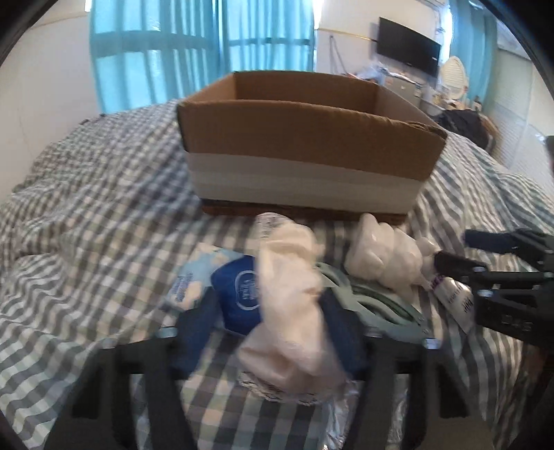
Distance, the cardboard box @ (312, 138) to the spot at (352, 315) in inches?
4.4 inches

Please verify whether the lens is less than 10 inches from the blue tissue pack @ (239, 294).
yes

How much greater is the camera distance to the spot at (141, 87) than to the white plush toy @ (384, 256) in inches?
23.1 inches

